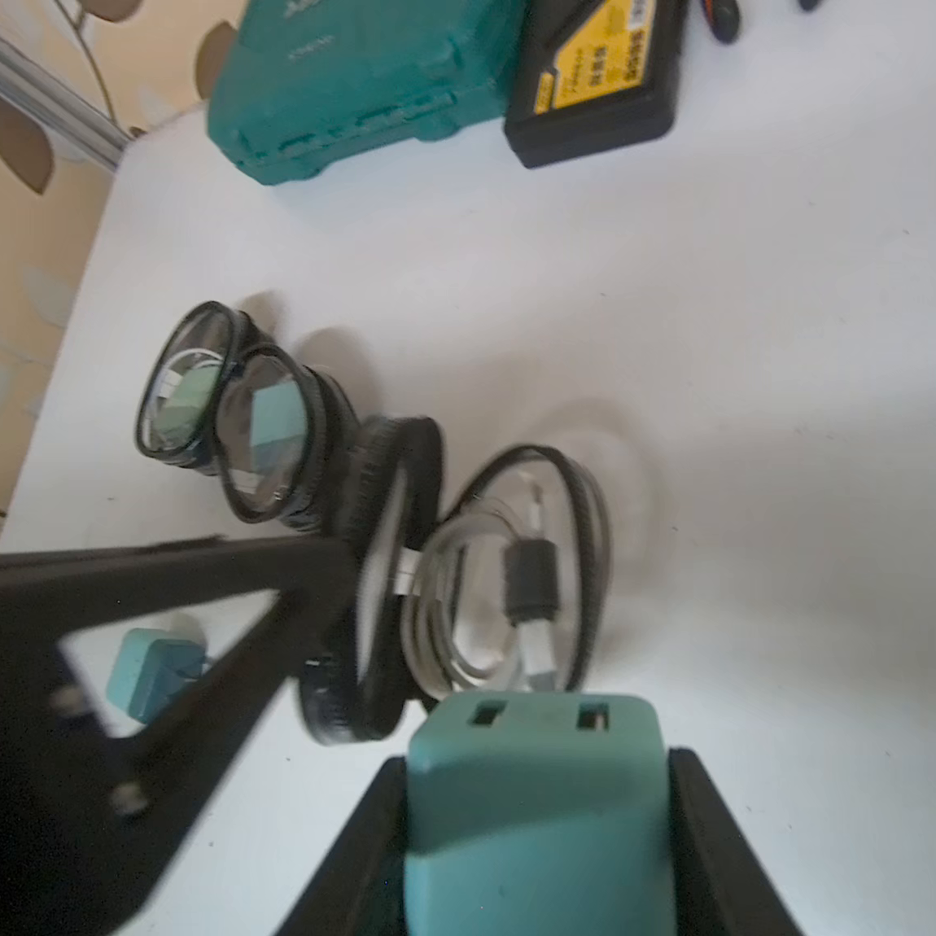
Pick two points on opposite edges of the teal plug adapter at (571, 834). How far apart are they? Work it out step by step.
Actual size ≈ 3.8 cm
Opposite edges: (406, 834), (671, 834)
Size in the image = 671 - 406 = 265 px
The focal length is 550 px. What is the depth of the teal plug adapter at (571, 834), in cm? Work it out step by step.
Depth = focal length · actual size / size in the image = 550 · 3.8 / 265 = 7.9 cm
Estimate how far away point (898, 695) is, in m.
0.17
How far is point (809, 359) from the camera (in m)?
0.22
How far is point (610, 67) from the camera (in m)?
0.27
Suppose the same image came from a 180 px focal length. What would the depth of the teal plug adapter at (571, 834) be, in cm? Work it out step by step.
Depth = focal length · actual size / size in the image = 180 · 3.8 / 265 = 2.6 cm
